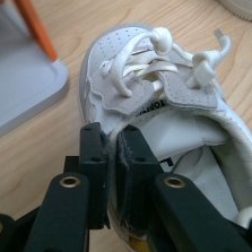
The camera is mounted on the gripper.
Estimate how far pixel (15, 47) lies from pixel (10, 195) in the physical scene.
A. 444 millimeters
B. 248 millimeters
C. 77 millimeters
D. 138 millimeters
D.
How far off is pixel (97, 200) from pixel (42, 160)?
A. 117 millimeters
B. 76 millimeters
A.
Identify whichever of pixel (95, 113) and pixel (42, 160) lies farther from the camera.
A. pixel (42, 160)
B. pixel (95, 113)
A.
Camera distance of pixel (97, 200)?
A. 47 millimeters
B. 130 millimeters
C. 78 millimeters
C.
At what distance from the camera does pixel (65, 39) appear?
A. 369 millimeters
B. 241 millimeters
B.
